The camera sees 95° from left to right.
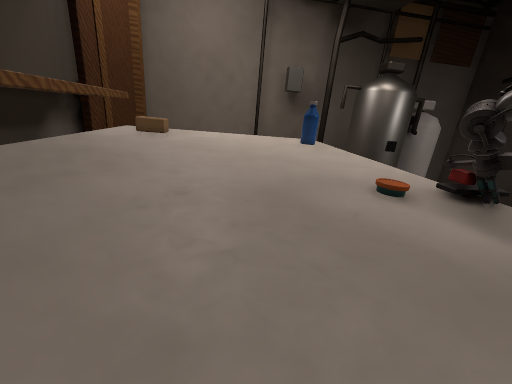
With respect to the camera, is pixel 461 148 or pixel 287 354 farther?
pixel 461 148

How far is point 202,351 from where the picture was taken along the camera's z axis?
14.0cm

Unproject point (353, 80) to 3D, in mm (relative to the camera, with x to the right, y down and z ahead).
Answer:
(1409, -1612, 3364)

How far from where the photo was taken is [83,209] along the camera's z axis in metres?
0.303

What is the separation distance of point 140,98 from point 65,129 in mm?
1233

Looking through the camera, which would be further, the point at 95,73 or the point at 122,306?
the point at 95,73

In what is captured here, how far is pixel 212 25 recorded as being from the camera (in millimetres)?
2929

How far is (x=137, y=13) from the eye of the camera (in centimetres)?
236.1

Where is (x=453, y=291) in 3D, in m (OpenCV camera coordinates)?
(0.180, 0.091, 0.212)

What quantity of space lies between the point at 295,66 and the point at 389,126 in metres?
1.531

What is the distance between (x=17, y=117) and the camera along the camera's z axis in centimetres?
118.7

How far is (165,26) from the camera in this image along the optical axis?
287.1 centimetres

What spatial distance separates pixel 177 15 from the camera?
2.850 meters

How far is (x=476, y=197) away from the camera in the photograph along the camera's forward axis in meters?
0.528

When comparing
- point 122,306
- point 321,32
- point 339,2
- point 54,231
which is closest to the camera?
point 122,306

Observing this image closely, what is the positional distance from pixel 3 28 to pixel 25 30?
0.132m

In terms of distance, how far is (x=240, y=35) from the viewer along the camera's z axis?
3.003 m

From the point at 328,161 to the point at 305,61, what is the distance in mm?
2958

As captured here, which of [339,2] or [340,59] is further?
[340,59]

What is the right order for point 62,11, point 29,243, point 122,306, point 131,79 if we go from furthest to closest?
point 131,79
point 62,11
point 29,243
point 122,306

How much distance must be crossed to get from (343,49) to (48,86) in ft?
11.419

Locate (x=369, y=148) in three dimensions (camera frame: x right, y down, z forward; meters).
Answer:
(1.090, -0.418, 2.234)

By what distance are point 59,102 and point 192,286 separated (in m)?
1.881
